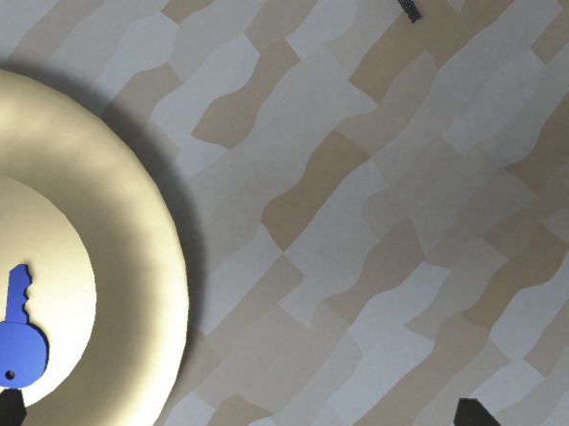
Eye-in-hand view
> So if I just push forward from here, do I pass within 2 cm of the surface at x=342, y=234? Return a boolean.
false
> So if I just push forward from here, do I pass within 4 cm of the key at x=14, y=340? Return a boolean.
false
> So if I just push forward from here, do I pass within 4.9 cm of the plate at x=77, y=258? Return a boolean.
false
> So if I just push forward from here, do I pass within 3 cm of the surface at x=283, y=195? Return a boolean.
true
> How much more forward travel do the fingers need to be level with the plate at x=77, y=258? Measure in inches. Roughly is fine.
Close to 4 in.
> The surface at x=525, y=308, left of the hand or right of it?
The surface at x=525, y=308? right.
